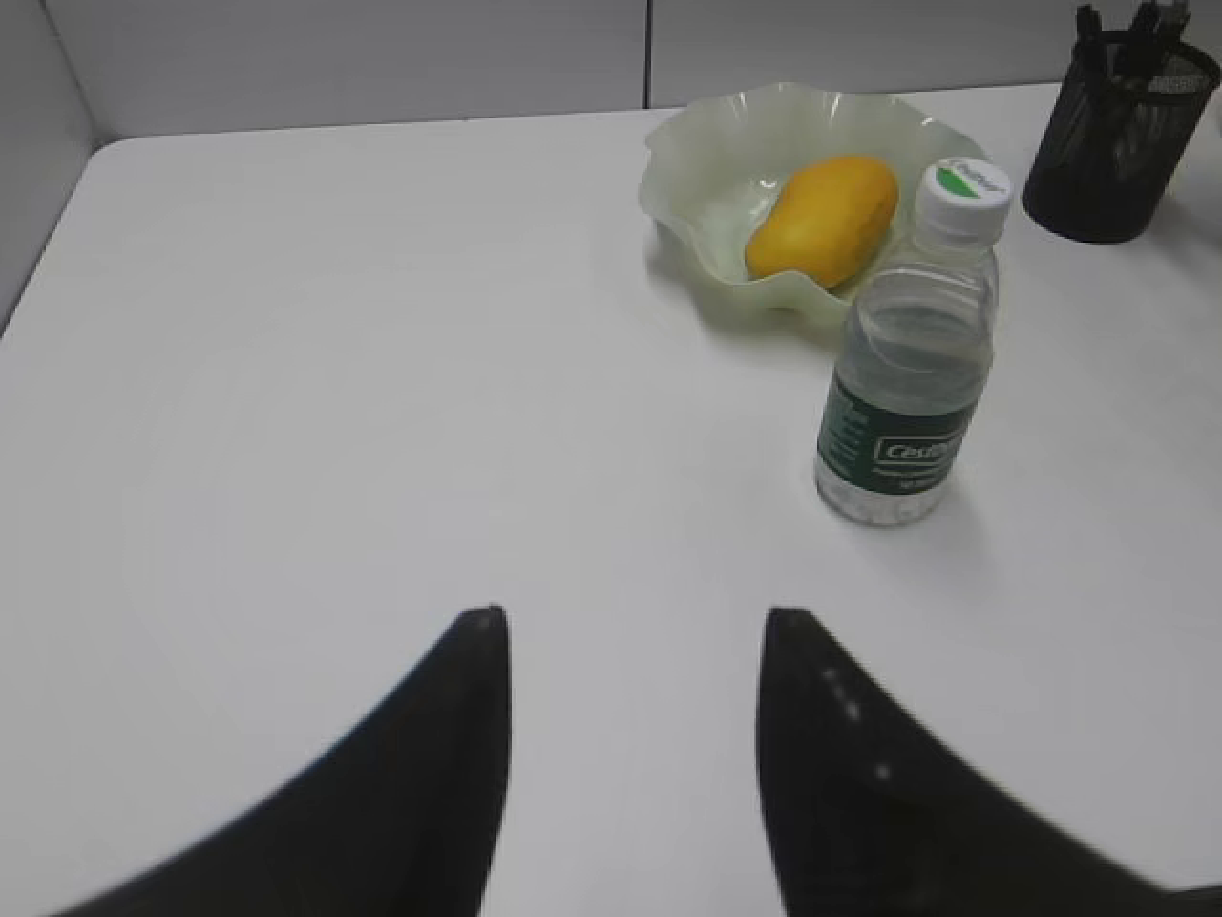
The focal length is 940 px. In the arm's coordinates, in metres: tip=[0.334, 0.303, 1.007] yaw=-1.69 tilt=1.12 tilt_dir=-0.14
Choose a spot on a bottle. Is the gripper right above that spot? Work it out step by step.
Bottle: at (907, 373)
Where the gripper would land: below the image
Offset right in the image ≈ 0.118 m
Offset up in the image ≈ 0.206 m
Image right, in the arm's axes = (cos(yaw), sin(yaw)) = (cos(-1.69), sin(-1.69)) = (-0.119, -0.993)
Image up, in the arm's axes = (-sin(yaw), cos(yaw)) = (0.993, -0.119)
Move = offset right × image right + offset up × image up = 0.118 × (-0.119, -0.993) + 0.206 × (0.993, -0.119) = (0.191, -0.142) m
Target = tip + move = (0.334, 0.303) + (0.191, -0.142) = (0.525, 0.161) m
Length of the move = √(0.191² + (-0.142)²) = 0.238 m
Lined up (within 0.02 m)? 0.238 ≥ 0.02, so no
